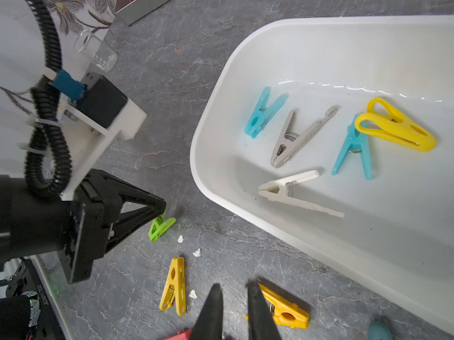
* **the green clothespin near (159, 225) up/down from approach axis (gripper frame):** down: 7.7 cm
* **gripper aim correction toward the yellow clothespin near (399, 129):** right: 13.1 cm, then up: 4.7 cm
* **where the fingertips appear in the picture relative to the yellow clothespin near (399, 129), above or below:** below
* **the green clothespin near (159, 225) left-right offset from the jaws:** left: 9.0 cm
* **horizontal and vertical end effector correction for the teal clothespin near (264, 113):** right: 3.5 cm, then up: 4.6 cm
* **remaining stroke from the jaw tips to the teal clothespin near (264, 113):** 17.2 cm
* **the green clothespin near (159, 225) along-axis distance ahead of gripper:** 14.4 cm
